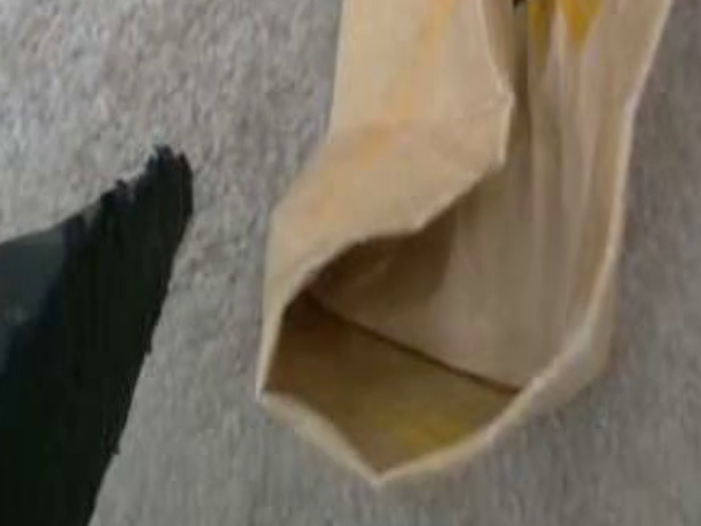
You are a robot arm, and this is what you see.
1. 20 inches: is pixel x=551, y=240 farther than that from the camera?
no
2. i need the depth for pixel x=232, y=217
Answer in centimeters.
It's roughly 22.0 centimeters from the lens.
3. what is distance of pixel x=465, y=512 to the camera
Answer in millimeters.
182 millimeters or so.
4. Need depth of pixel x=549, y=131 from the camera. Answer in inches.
Approximately 7.1 inches.
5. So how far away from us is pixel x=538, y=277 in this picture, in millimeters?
178 millimeters.
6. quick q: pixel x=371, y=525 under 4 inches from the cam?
no
